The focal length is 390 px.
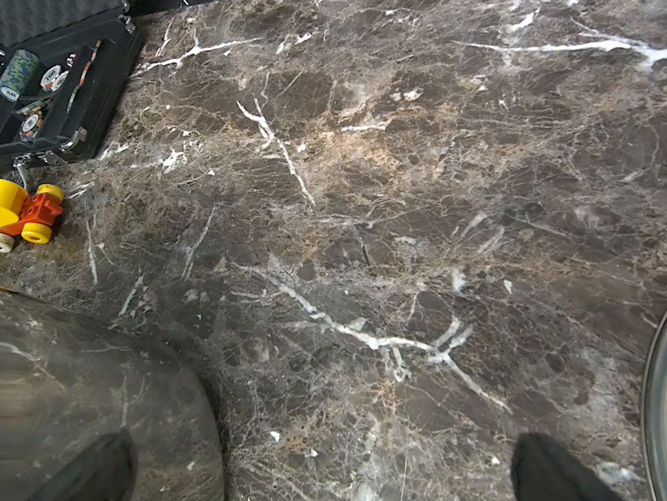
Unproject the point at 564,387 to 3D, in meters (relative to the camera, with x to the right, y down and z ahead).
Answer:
(0.130, 0.071, 0.232)

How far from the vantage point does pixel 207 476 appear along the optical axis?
0.255m

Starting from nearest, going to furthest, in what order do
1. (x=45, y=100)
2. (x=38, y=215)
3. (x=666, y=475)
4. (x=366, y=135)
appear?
(x=666, y=475)
(x=366, y=135)
(x=38, y=215)
(x=45, y=100)

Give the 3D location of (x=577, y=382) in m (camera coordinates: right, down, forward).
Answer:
(0.137, 0.068, 0.231)

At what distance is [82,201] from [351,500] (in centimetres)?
41.4

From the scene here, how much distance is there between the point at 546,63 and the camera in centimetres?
31.1

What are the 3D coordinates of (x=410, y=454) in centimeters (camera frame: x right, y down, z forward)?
(4.5, 11.3, 24.5)

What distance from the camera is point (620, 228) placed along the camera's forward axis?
0.825ft

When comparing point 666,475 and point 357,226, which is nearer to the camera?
point 666,475

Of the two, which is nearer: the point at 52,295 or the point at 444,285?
the point at 444,285

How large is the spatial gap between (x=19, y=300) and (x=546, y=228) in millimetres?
309

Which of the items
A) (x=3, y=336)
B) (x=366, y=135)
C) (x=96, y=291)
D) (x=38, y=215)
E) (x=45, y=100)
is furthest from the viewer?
(x=45, y=100)

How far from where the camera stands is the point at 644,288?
0.236m

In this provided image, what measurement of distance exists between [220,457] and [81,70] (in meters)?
0.512

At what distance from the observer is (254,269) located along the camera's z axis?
0.332m

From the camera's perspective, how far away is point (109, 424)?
19.4 cm

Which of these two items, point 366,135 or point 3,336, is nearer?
point 3,336

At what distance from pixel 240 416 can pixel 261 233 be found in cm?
13.7

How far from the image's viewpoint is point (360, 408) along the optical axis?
264mm

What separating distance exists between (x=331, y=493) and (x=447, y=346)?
11.2cm

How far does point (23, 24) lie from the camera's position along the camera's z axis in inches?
22.26

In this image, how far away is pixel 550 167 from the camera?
28.0cm

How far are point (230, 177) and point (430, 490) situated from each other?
28.9cm
